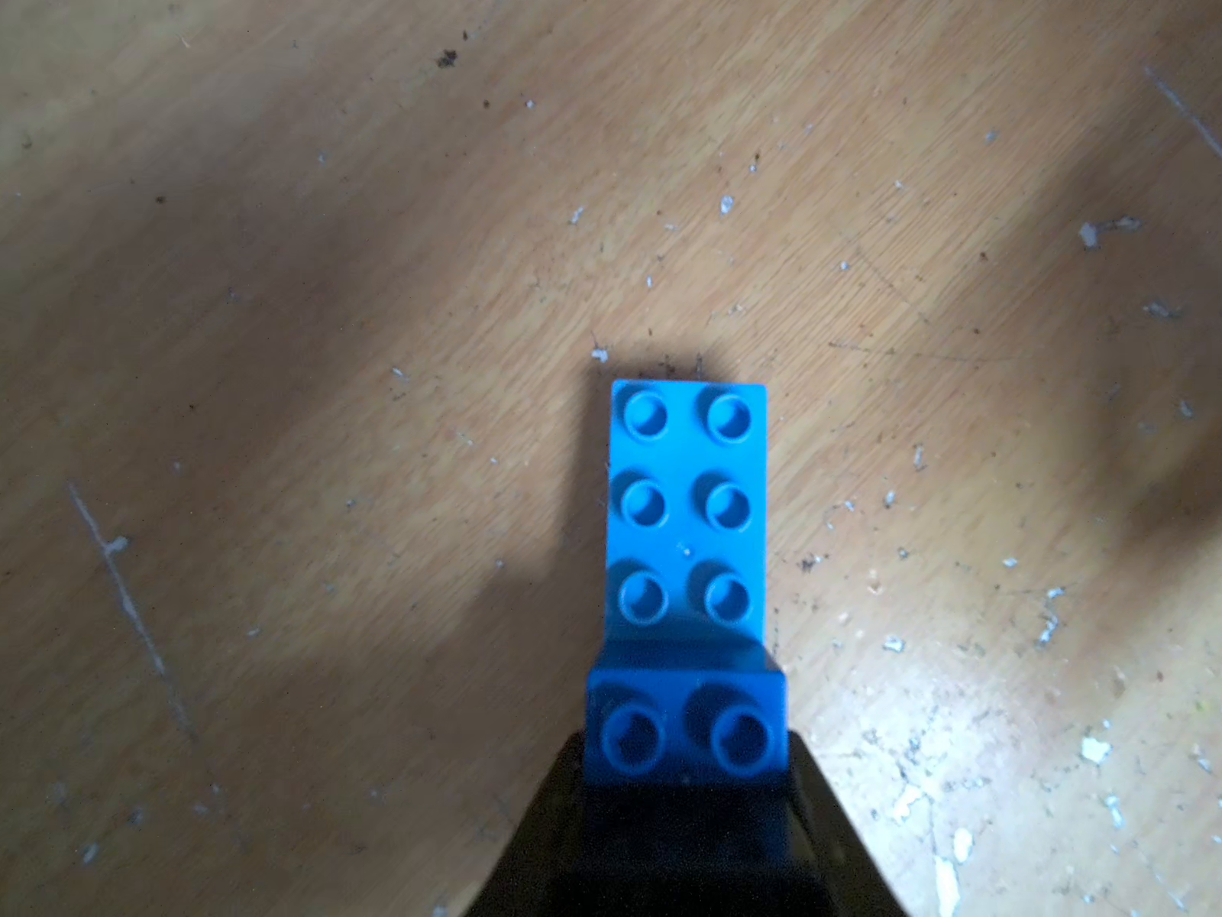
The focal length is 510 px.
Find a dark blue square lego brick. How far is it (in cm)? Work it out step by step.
Location: (683, 704)
Endpoints: (586, 712), (785, 714)
Size in the image = √((785 − 586)² + (714 − 712)²) = 199 px
Physical size ≈ 3.1 cm
Depth = focal length × physical size ÷ size in the image = 510 × 3.1 ÷ 199 = 7.9 cm
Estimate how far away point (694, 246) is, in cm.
12.1
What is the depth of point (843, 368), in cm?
12.0
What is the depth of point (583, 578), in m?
0.114
